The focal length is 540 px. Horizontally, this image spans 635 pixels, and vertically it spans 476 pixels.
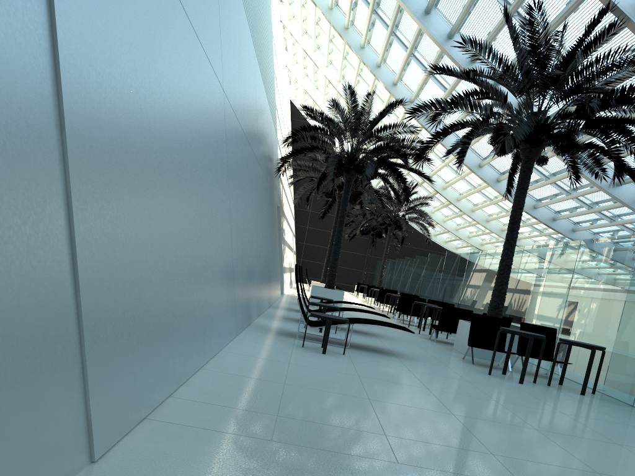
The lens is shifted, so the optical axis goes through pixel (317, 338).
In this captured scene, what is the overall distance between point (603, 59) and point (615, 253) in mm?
3734

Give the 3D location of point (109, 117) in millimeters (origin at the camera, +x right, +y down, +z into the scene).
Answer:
(-1136, -1208, 2951)

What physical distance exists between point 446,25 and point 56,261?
1677 centimetres

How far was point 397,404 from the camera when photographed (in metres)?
5.16

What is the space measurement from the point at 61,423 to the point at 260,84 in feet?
41.5

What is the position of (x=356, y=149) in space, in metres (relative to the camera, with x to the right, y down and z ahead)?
(1.16, -5.68, 16.25)

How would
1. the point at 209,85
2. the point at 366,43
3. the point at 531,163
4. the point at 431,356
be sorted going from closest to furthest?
1. the point at 209,85
2. the point at 431,356
3. the point at 531,163
4. the point at 366,43

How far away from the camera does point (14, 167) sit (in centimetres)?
201

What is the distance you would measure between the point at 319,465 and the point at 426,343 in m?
9.14

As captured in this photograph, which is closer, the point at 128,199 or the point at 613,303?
the point at 128,199

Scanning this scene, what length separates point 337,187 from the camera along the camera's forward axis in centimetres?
2149

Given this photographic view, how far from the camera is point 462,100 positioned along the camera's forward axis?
35.1 feet

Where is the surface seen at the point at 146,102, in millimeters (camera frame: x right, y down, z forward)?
(-1155, -1590, 3641)

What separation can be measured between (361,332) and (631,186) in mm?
10841

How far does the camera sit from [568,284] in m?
10.7

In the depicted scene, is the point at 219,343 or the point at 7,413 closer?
the point at 7,413

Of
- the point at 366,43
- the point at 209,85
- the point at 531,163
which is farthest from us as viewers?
the point at 366,43

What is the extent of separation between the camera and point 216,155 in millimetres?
6425

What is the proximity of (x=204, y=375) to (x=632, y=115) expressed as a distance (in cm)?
1302

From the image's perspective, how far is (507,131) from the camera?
9.18 meters

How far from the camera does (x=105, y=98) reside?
290cm

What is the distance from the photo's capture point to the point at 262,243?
1224cm
